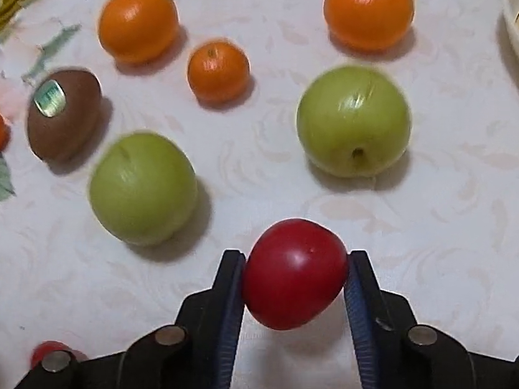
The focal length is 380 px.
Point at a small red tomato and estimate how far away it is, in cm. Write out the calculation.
Position in the image: (296, 266)
Endpoints: (252, 248), (332, 301)
Size in pixels = √((332 − 252)² + (301 − 248)²) = 96 px
Actual size ≈ 2.8 cm
Depth = focal length × actual size / size in pixels = 380 × 2.8 / 96 = 11.1 cm
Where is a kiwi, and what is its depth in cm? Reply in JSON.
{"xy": [65, 106], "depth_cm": 19.2}
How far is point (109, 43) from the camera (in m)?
0.226
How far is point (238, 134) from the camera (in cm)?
21.4
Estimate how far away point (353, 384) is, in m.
0.143
